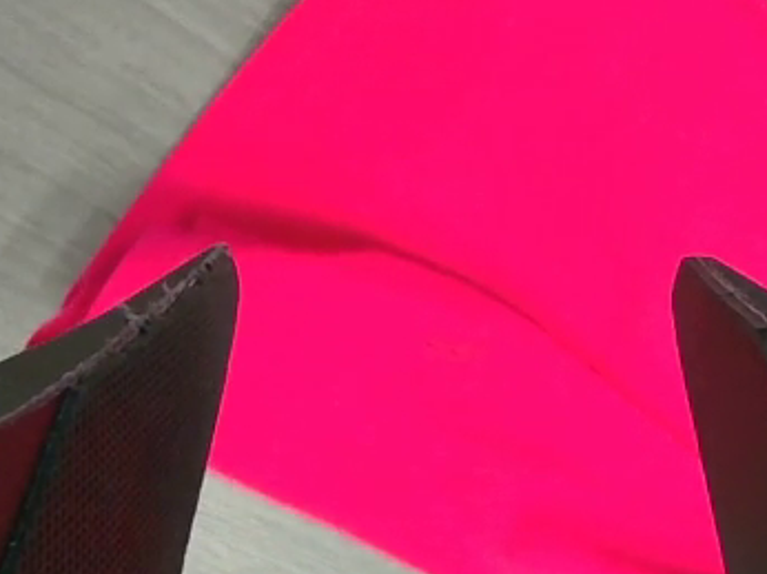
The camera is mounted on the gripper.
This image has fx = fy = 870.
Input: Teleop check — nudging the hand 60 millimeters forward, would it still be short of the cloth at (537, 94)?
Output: yes
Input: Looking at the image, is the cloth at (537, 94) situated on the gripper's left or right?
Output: right
